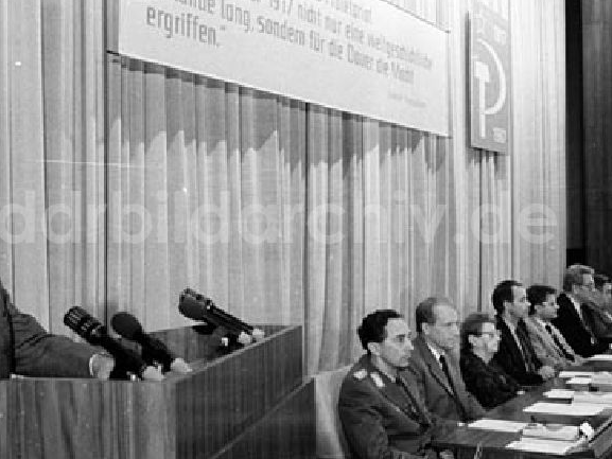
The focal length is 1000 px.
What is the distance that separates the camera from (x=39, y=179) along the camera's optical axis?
314 centimetres

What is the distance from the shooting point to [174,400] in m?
1.51

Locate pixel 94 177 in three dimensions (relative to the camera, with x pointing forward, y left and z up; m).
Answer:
(3.34, 0.71, 0.17)

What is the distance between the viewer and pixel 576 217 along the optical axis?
10.4 meters

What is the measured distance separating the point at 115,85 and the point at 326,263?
1882mm

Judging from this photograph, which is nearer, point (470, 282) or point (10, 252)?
point (10, 252)

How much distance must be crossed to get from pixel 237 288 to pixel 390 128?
2.03 metres

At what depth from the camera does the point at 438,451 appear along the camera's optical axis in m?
3.91

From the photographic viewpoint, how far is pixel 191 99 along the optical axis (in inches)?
154

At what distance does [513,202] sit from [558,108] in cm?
186

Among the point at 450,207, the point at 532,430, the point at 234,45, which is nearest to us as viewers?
the point at 532,430

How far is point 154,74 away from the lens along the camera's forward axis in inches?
144

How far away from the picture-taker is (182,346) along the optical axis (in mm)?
2420

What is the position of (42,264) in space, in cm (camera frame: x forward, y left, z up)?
(313, 83, -11)

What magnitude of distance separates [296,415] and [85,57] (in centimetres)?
151

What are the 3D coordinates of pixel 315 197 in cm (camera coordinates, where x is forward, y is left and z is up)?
(493, -5, 16)

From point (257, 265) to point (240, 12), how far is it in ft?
3.81

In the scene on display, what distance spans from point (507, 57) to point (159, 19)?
5.11 meters

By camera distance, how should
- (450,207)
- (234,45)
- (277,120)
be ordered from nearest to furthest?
(234,45), (277,120), (450,207)

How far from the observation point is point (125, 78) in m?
3.52

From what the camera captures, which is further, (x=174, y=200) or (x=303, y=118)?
(x=303, y=118)

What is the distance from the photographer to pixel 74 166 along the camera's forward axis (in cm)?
328

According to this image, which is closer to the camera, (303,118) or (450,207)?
(303,118)
